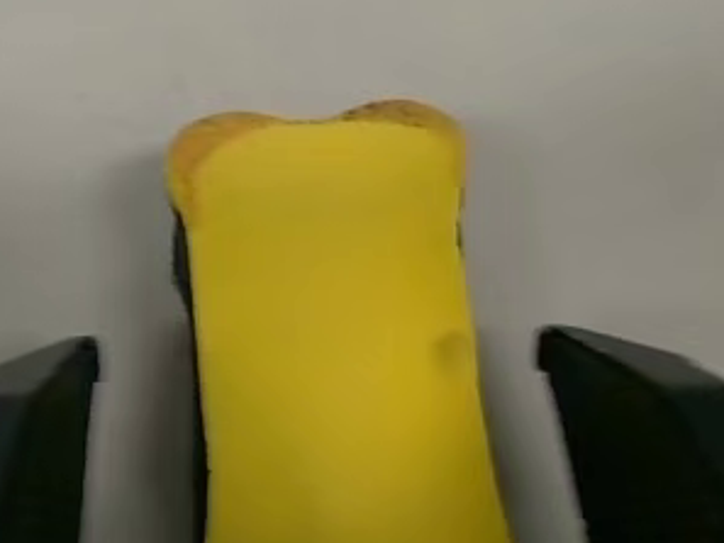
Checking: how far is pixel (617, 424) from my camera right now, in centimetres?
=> 9.4
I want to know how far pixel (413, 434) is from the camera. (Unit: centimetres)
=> 10.5
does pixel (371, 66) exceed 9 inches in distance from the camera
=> no
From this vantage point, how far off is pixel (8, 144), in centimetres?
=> 13.6
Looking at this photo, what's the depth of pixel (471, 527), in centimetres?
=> 10.3
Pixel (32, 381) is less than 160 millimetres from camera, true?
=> yes
